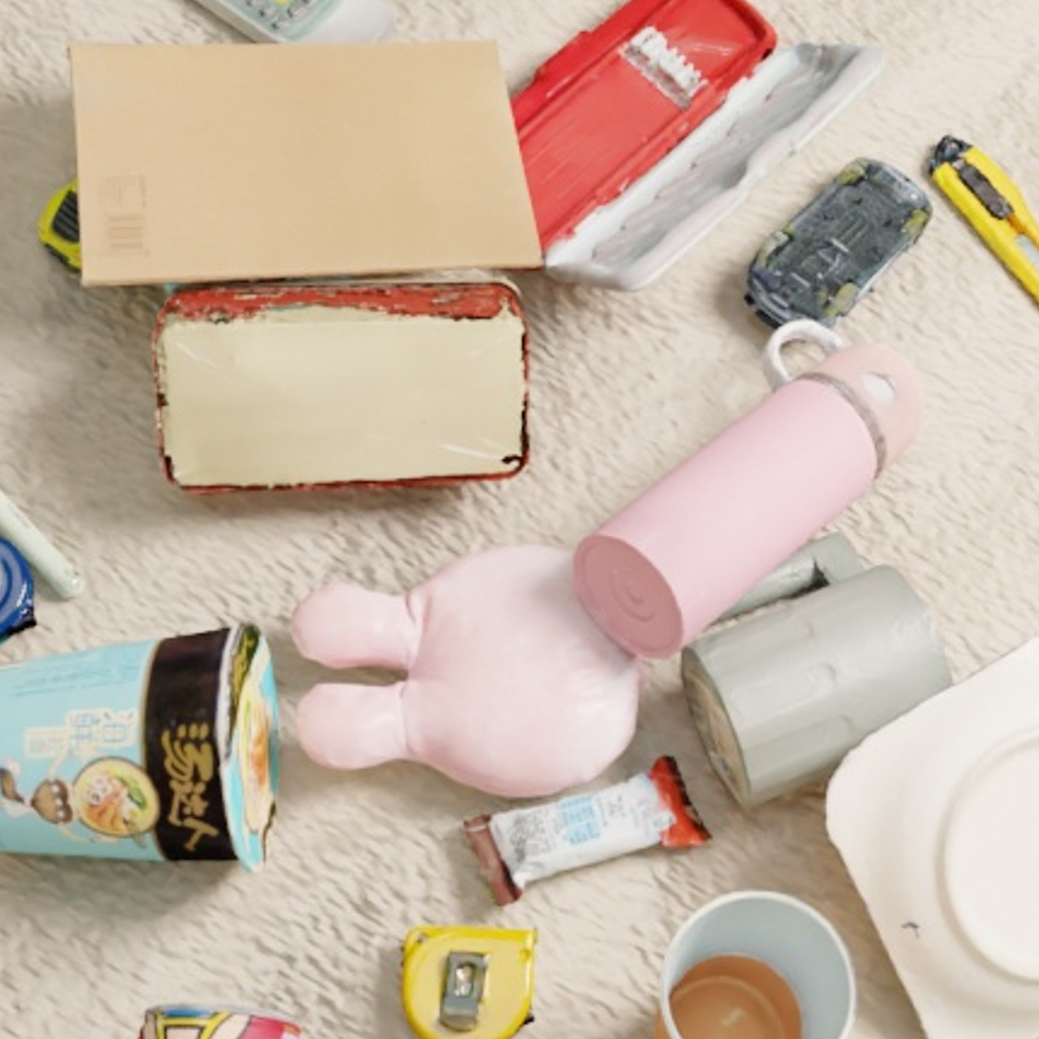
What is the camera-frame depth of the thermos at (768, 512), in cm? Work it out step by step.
Edges: (887, 349), (612, 642)
Real size across the view ≈ 18.7 cm
Size in pixels = √((887 - 612)² + (642 - 349)²) = 402 px
Focal length ≈ 2220 px
Distance from the camera = focal length · real size / size in pixels = 2220 · 18.7 / 402 = 103.3 cm
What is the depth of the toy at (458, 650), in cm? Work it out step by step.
Edges: (296, 705), (640, 705)
Real size across the view ≈ 15.5 cm
Size in pixels = 640 - 296 = 344 px
Distance from the camera = focal length · real size / size in pixels = 2220 · 15.5 / 344 = 100.0 cm
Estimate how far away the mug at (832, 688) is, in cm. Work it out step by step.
Edges: (702, 747), (916, 590)
Real size across the view ≈ 12.2 cm
Size in pixels = √((916 - 702)² + (747 - 590)²) = 265 px
Distance from the camera = focal length · real size / size in pixels = 2220 · 12.2 / 265 = 102.2 cm
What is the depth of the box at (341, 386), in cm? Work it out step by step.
Edges: (156, 389), (528, 379)
Real size across the view ≈ 17.1 cm
Size in pixels = √((528 - 156)² + (389 - 379)²) = 372 px
Distance from the camera = focal length · real size / size in pixels = 2220 · 17.1 / 372 = 102.0 cm
